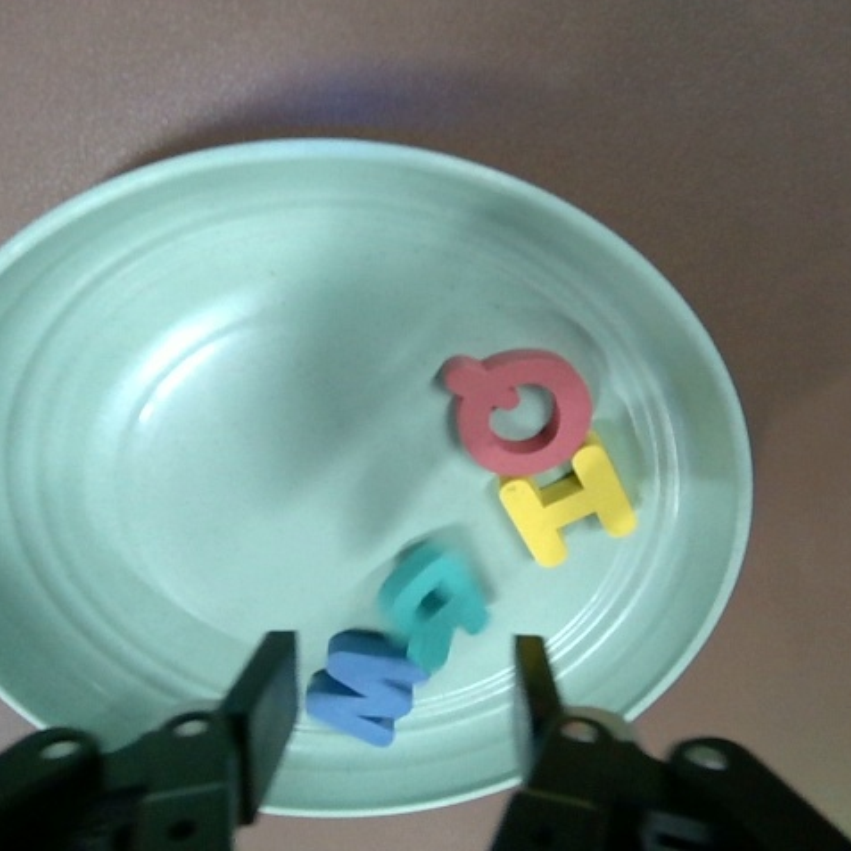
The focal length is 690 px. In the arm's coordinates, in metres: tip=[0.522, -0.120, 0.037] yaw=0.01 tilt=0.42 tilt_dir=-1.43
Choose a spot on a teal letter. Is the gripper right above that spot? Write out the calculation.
Teal letter: pixel (436, 603)
Spot straight below the gripper: (403, 612)
Offset right in the image ≈ 0.009 m
Offset up in the image ≈ -0.001 m
Image right, in the arm's axes = (cos(yaw), sin(yaw)) = (cos(0.01), sin(0.01)) = (1.000, 0.010)
Image up, in the arm's axes = (-sin(yaw), cos(yaw)) = (-0.010, 1.000)
Move = offset right · image right + offset up · image up = 0.009 · (1.000, 0.010) + (-0.001) · (-0.010, 1.000) = (0.009, -0.001) m
Target = tip + move = (0.522, -0.120) + (0.009, -0.001) = (0.531, -0.121) m
Length of the move = √(0.009² + (-0.001)²) = 0.009 m
Lined up (within 0.02 m)? 0.009 < 0.02, so yes
